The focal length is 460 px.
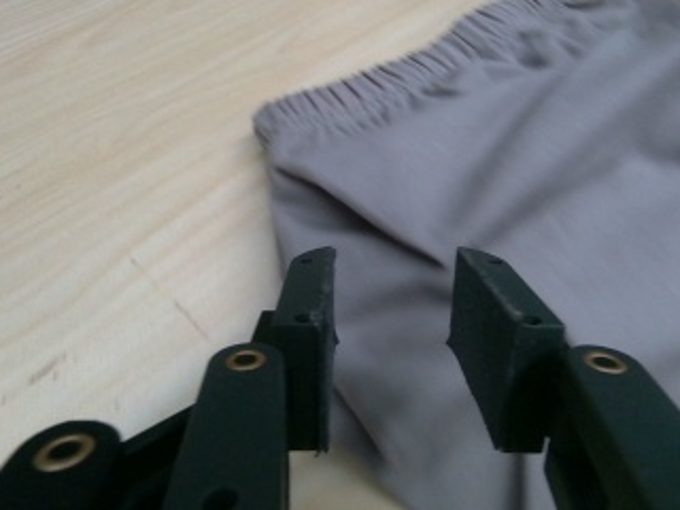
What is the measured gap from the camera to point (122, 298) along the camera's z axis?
16.8cm

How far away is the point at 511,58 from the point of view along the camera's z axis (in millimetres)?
249

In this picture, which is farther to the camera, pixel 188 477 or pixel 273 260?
pixel 273 260

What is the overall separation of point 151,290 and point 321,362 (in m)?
0.115

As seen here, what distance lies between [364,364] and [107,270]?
10.1 centimetres

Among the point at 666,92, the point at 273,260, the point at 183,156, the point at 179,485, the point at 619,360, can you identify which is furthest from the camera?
the point at 666,92

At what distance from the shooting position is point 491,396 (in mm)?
83

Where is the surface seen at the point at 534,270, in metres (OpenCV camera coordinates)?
(0.077, 0.006, 0.180)

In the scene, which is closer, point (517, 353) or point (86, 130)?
point (517, 353)

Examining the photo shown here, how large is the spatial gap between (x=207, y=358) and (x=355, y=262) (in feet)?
0.209

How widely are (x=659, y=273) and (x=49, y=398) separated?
0.746 ft

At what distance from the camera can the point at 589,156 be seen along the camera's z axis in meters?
0.211

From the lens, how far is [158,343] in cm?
16.0

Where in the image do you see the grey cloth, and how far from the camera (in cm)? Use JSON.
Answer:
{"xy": [562, 160], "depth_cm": 20.9}

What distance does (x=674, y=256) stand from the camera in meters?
0.186

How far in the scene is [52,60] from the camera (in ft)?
0.765

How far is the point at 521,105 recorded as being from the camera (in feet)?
0.751

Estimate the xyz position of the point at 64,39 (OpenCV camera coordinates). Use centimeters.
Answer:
(-14.2, -11.2, 24.2)
